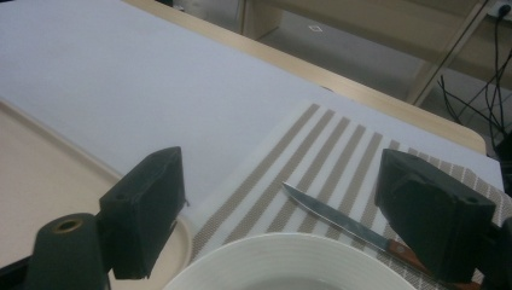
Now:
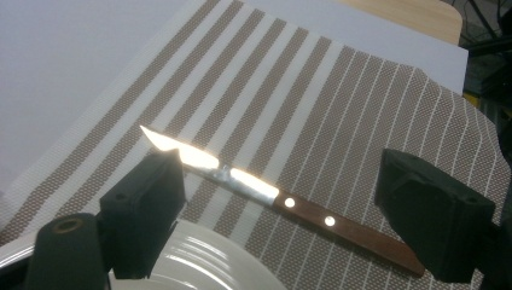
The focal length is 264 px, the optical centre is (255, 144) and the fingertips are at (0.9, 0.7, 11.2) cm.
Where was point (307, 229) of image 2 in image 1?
[414, 274]
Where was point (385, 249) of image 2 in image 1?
out of view
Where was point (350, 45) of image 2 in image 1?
[413, 147]
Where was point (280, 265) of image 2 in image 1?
out of view
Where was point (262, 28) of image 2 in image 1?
[350, 129]
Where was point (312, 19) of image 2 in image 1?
[383, 128]
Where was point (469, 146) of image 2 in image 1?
out of view
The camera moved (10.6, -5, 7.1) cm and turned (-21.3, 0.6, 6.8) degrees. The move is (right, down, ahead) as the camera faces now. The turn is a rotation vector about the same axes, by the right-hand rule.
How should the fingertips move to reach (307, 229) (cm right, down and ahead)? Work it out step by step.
In image 1: (414, 274)
Lens distortion: small
With the camera's turn undone = (414, 274) rotated by (21.3, -0.6, -6.8) degrees = (404, 149)
Parallax in x = 404 - 307 = 97 px
Pixels from centre = 404 - 255 = 149 px
Depth = (focal length · move right - pixels from centre · move ahead) / parallax = (264 · 10.6 - 149 · 7.1) / 97 = (2798.4 - 1057.9) / 97 = 1740.5 / 97 = 17.9 cm
Right of the camera = (x - centre x) · depth / focal length = (307 - 255) · 17.9 / 264 = 3.5 cm
Down from the camera = (y - centre y) · depth / focal length = (229 - 144) · 17.9 / 264 = 5.8 cm
Offset = (right, down, depth) - fingertips = (3.5, 5.8, 17.9) - (0.9, 0.7, 11.2) = (2.6, 5.1, 6.7) cm
Is that point where the fingertips would close? no
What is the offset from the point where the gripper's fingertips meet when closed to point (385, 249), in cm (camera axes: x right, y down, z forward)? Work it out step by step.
In image 1: out of view, so can't triangulate
Depth by eye ≈ 16.5 cm
Right of the camera = (x - centre x) · depth / focal length = (385 - 255) · 16.5 / 264 = 8.1 cm
Down from the camera = (y - centre y) · depth / focal length = (249 - 144) · 16.5 / 264 = 6.6 cm
Offset = (right, down, depth) - fingertips = (8.1, 6.6, 16.5) - (0.9, 0.7, 11.2) = (7.2, 5.9, 5.3) cm
Is that point where the fingertips would close? no
